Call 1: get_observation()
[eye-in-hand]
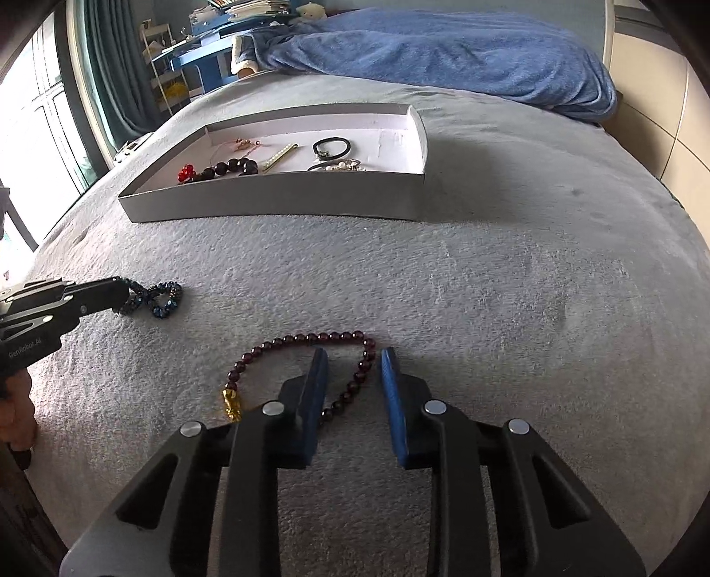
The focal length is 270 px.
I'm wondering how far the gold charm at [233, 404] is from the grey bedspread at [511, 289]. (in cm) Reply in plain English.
It comes to 15.9cm.
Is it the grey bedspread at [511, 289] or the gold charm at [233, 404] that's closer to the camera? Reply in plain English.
It's the gold charm.
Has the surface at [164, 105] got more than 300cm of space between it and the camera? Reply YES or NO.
NO.
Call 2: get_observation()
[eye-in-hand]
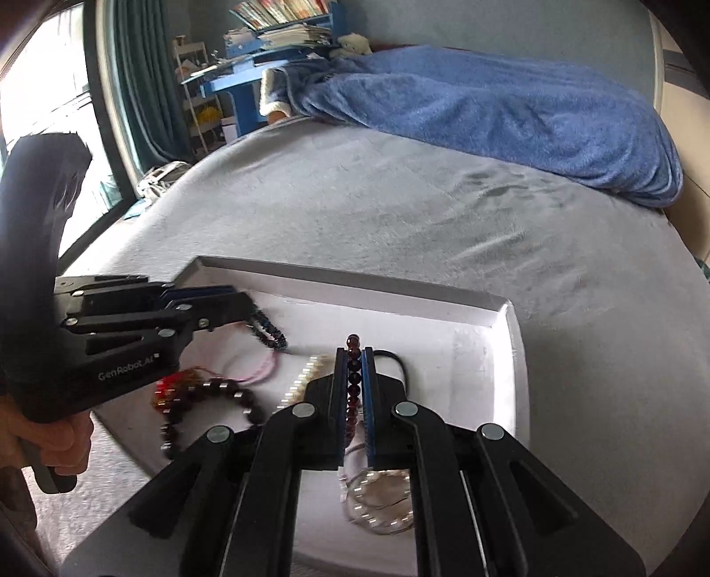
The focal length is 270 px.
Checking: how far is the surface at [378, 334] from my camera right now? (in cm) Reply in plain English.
The surface at [378, 334] sits about 20.8cm away.
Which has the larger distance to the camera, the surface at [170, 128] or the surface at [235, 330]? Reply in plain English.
The surface at [170, 128] is deeper.
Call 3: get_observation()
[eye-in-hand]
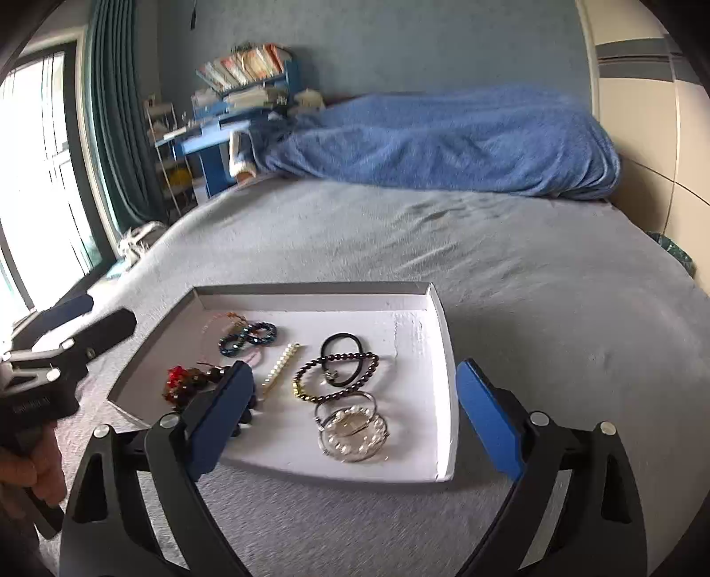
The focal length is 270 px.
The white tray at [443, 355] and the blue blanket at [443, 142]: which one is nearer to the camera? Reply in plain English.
The closer one is the white tray.
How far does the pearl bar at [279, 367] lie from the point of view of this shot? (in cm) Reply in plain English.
Estimated at 23.4cm.
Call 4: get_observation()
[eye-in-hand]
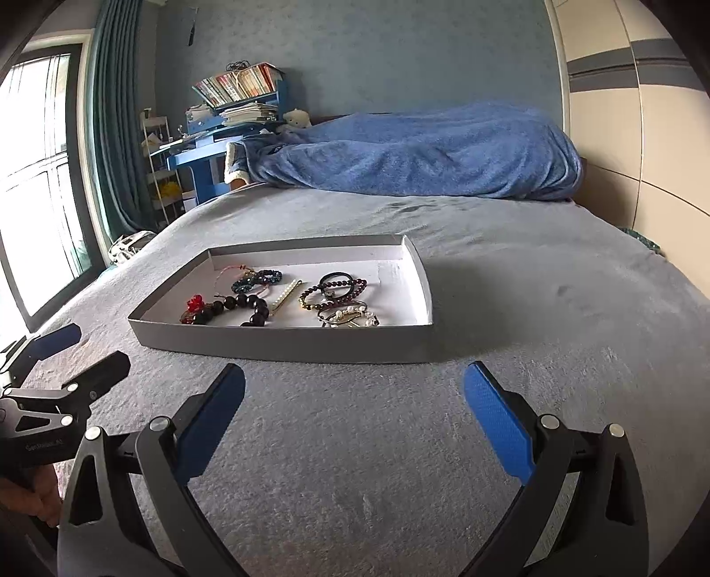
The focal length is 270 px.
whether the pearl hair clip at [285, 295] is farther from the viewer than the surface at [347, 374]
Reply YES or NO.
YES.
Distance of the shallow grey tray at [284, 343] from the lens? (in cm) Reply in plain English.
It's 19.8cm away.
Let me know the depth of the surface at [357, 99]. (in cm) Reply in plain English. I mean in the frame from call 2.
The depth is 67.4cm.
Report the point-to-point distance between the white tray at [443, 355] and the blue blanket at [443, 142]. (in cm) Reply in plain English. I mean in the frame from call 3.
approx 75.6cm
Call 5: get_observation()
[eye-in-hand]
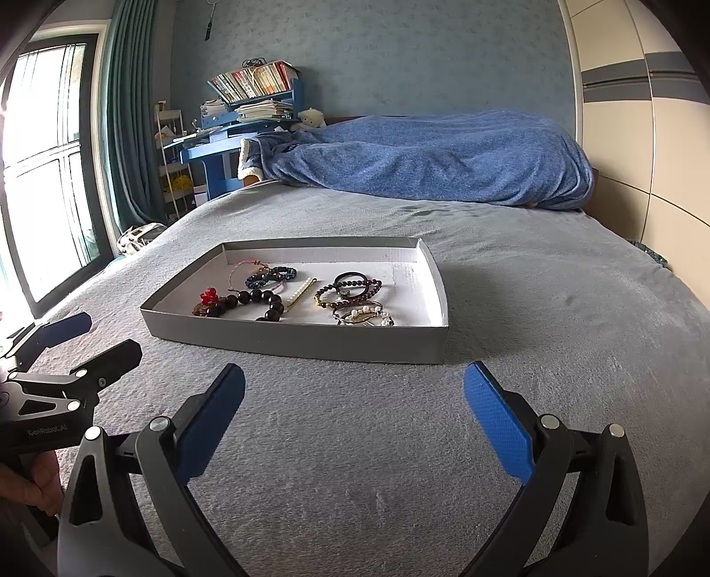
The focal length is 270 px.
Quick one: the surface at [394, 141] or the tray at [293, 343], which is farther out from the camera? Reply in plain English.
The surface at [394, 141] is more distant.
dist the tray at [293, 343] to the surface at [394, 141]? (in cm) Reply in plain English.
Roughly 105.8cm.
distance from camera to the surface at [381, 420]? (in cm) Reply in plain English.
The camera is 16.1cm from the surface at [381, 420].
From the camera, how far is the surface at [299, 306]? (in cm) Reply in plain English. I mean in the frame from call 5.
Roughly 28.3cm from the viewpoint.
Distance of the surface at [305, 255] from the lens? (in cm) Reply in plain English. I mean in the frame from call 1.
Its depth is about 16.7cm.
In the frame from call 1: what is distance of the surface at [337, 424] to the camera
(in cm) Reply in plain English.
I'd estimate 10.4cm.
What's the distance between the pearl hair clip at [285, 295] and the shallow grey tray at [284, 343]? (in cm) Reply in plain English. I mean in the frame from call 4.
Just about 10.6cm.
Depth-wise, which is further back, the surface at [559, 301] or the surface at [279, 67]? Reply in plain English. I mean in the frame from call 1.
Looks like the surface at [279, 67].
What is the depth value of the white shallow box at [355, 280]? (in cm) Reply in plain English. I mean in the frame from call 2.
Roughly 21.1cm.
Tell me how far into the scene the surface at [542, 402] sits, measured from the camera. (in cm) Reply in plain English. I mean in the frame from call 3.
Looks like 17.2cm.
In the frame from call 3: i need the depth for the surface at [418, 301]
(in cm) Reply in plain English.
About 27.2cm.
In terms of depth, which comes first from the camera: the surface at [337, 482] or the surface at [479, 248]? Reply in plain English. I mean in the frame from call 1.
The surface at [337, 482] is nearer.
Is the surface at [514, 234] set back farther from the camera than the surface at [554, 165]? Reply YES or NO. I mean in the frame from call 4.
NO.
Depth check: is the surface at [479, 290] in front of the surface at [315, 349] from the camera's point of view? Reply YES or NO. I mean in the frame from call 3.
NO.
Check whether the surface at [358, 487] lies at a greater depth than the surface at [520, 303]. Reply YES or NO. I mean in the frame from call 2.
NO.
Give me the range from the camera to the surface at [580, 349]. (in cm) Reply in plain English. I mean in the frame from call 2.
The camera is 18.0cm from the surface at [580, 349].
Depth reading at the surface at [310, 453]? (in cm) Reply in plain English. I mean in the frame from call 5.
I'd say 14.0cm.
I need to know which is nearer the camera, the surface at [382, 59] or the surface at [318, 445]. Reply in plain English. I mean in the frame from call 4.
I'd say the surface at [318, 445].
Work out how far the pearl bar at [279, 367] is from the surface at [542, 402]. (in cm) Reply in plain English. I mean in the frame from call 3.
About 23.3cm, straight-line.
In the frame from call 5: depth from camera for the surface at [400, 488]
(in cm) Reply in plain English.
Somewhere near 11.8cm.
